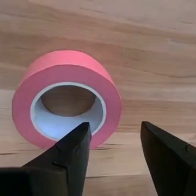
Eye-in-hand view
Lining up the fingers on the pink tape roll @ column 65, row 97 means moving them three centimetres to the left and one centimetre up.
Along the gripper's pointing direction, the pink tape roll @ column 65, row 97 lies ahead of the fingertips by two centimetres.
